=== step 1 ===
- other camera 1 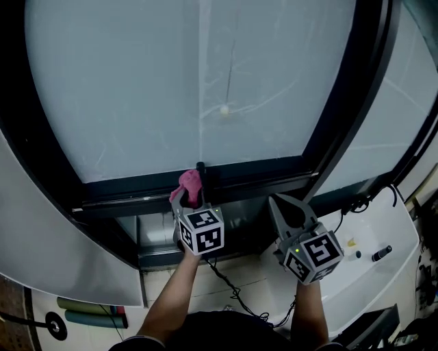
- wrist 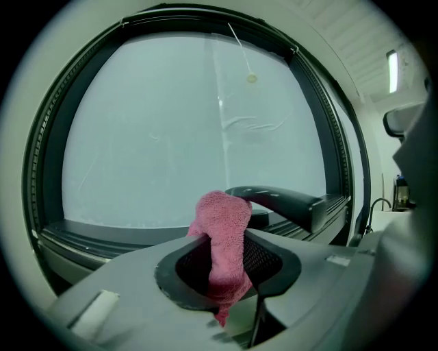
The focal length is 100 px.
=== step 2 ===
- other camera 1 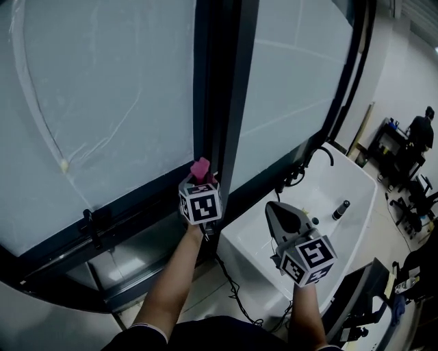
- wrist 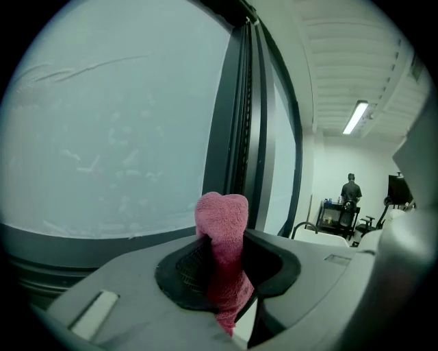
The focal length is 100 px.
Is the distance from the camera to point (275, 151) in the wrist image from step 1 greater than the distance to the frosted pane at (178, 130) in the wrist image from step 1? Yes.
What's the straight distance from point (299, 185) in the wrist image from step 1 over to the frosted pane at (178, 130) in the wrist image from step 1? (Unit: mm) 320
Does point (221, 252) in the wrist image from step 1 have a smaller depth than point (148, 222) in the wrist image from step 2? Yes.
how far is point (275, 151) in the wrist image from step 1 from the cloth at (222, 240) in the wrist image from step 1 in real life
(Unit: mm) 220
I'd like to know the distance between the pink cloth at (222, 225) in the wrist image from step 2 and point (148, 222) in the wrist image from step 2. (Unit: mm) 119
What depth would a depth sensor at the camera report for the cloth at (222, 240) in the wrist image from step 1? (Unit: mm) 85
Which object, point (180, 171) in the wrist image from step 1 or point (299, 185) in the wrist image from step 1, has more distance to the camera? point (299, 185) in the wrist image from step 1
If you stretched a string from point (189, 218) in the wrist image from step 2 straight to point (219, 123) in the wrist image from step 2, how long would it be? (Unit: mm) 183
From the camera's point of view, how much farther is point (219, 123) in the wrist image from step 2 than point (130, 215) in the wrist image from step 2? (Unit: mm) 68
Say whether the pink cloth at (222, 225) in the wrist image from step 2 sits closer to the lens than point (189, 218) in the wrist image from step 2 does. Yes.
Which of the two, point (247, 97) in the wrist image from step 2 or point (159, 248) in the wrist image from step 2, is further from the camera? point (247, 97) in the wrist image from step 2
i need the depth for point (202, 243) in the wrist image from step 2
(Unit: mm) 79
